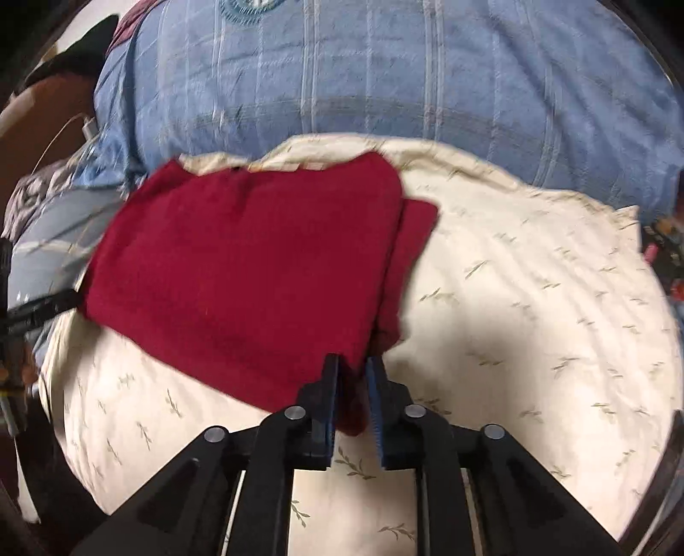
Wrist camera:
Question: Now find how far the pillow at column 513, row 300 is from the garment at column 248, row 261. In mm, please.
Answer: 200mm

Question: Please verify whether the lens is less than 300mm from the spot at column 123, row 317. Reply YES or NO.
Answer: YES

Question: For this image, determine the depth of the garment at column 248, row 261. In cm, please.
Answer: 17.9cm

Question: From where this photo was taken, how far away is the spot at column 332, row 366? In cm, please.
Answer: 10.1cm

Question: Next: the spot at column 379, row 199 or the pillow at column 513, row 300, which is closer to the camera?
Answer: The pillow at column 513, row 300

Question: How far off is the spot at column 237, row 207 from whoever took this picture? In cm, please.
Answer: 21.8cm

